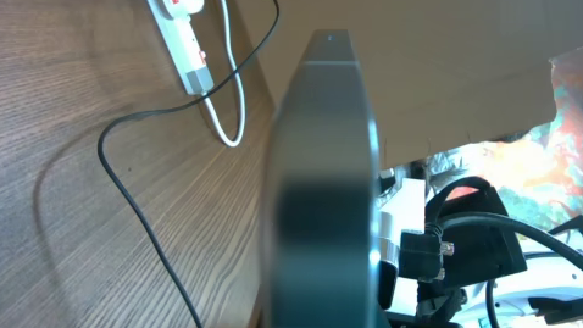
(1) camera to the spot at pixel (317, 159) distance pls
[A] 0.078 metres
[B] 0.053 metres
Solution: B
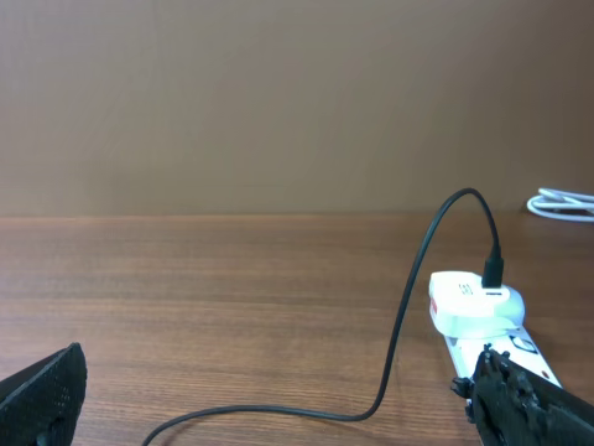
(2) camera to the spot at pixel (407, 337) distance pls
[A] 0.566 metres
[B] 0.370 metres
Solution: B
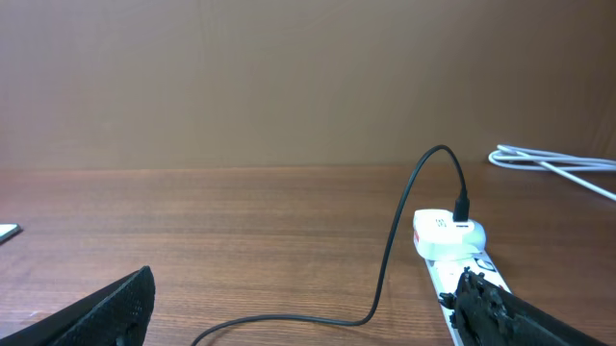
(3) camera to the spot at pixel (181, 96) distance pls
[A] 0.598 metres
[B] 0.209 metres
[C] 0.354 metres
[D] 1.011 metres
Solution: A
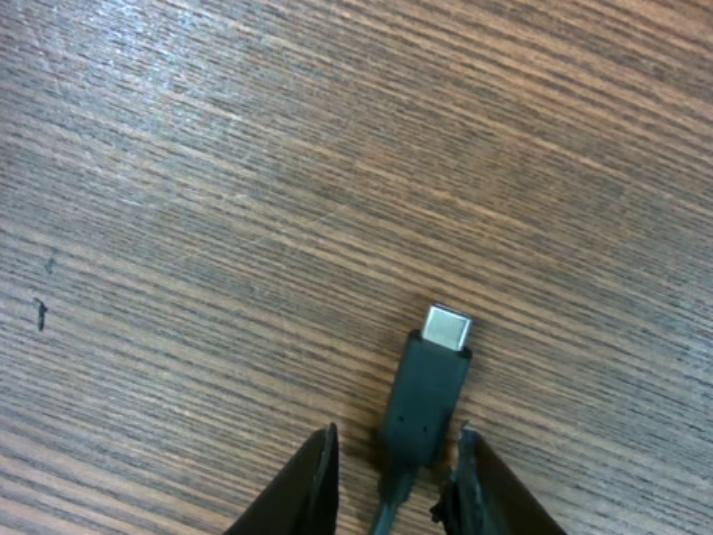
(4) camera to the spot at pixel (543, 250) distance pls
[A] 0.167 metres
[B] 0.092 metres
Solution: B
